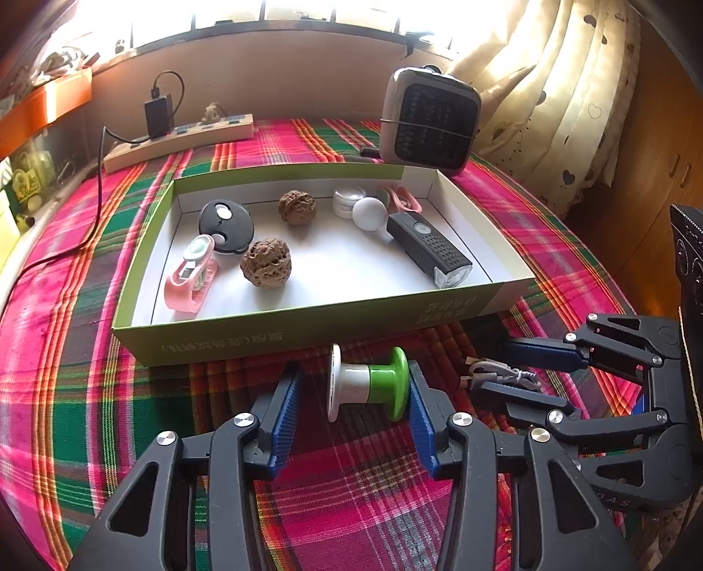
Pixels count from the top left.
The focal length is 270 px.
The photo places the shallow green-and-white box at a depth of 0.168 m.
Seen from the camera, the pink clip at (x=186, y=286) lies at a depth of 0.122 m.
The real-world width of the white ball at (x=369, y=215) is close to 0.026 m.
